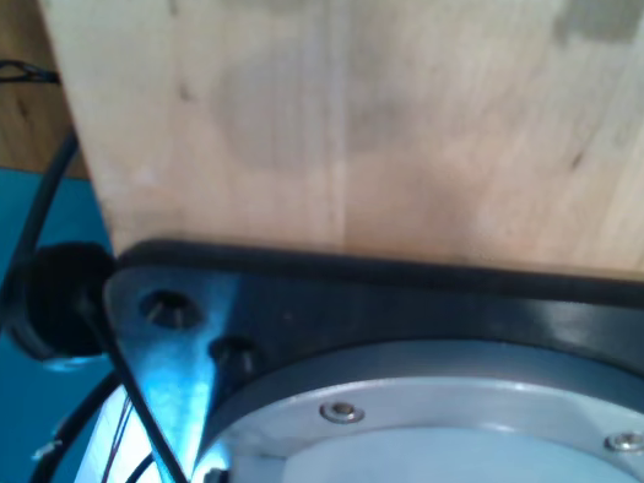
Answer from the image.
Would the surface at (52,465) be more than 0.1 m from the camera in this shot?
Yes

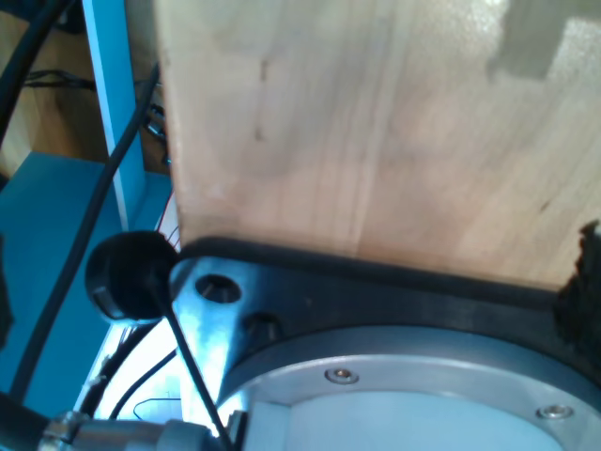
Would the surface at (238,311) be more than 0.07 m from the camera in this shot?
Yes

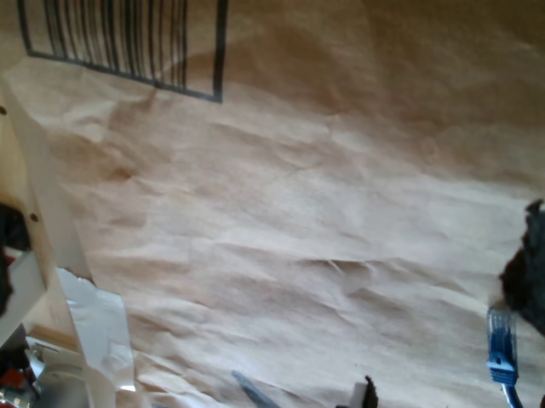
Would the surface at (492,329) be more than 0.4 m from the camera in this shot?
No

